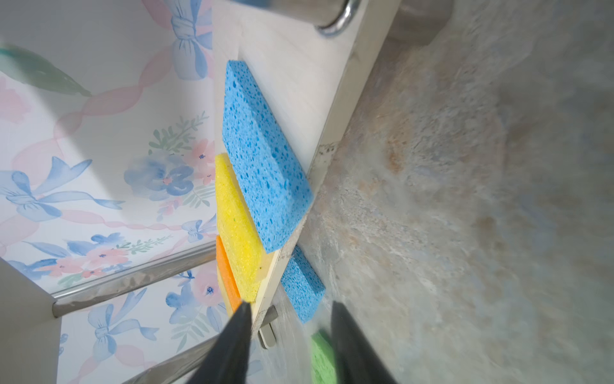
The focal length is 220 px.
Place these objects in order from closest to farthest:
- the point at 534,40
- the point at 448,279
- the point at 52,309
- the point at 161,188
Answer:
the point at 534,40, the point at 448,279, the point at 52,309, the point at 161,188

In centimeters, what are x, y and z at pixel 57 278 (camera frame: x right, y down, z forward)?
(-64.2, 22.3, 59.0)

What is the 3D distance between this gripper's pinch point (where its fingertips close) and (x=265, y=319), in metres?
0.377

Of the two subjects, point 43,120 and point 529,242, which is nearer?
point 529,242

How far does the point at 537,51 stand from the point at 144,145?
0.501 m

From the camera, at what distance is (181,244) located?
0.745 m

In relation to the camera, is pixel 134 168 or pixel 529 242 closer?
pixel 529 242

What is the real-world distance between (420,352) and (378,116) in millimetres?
163

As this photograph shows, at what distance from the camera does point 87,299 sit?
0.373m

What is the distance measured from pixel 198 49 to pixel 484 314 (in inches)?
16.69

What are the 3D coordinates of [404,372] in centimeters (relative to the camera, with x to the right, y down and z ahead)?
(9.2, 13.7, 17.4)

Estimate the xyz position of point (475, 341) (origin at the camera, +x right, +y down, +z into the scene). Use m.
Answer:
(0.107, 0.081, 0.124)

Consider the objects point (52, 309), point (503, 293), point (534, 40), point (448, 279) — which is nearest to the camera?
point (534, 40)

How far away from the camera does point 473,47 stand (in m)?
0.101

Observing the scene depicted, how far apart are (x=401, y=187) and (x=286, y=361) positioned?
1.433 feet

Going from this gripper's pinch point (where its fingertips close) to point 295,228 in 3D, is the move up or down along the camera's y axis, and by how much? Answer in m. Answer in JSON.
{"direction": "up", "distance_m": 0.025}

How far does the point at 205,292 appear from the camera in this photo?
0.763 meters

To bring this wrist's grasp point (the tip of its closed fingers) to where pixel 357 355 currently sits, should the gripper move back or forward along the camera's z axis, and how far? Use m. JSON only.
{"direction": "back", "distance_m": 0.027}

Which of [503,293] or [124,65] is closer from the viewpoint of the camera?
[503,293]

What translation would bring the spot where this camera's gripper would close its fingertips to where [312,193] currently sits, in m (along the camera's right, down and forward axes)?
(0.014, -0.050, 0.032)

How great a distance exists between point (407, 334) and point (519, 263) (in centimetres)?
9.7

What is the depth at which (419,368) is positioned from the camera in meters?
0.161

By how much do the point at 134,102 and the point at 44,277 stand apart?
22.34 inches

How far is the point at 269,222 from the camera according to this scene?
0.153 metres

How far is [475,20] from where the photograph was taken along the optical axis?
0.323 ft

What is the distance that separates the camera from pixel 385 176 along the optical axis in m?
0.155

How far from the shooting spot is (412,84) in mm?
127
